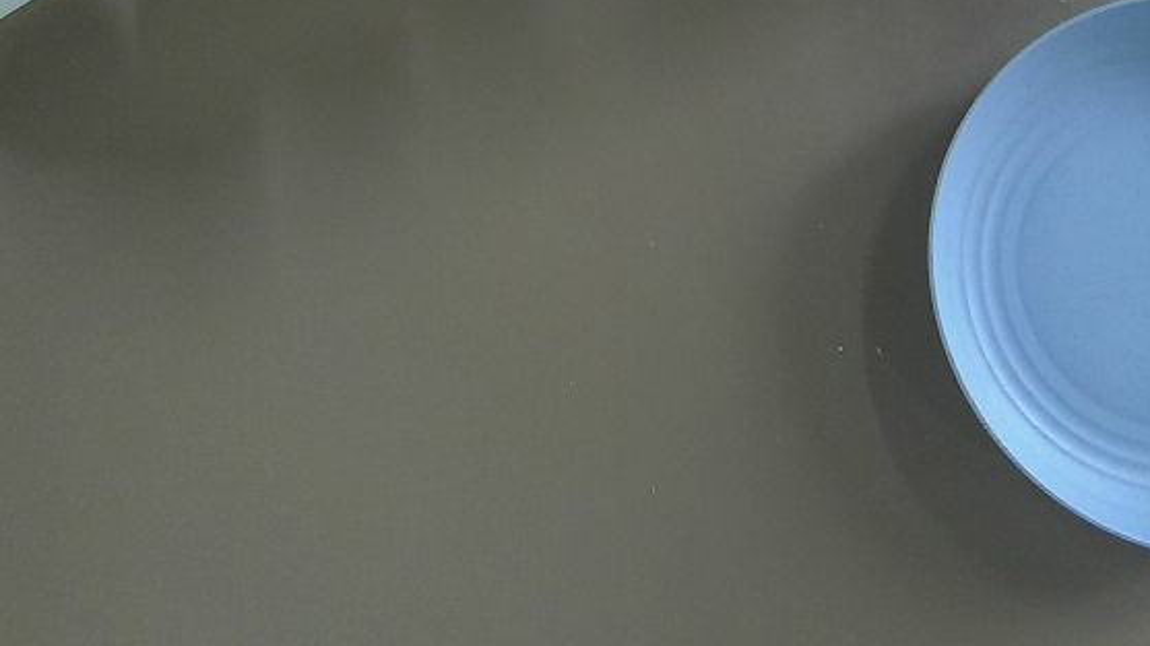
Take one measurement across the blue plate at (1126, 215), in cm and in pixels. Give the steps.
True size ≈ 21.4 cm
Opposite edges: (1125, 1), (1125, 535)
Size in pixels = 535 - 1 = 534 px
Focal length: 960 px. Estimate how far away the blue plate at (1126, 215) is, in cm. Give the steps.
Distance = focal length × true size / size in pixels = 960 × 21.4 / 534 = 38.5 cm
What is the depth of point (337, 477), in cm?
38.8
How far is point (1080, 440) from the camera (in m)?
0.392
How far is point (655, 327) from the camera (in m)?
0.400
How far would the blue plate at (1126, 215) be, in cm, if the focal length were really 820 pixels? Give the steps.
Distance = focal length × true size / size in pixels = 820 × 21.4 / 534 = 32.9 cm
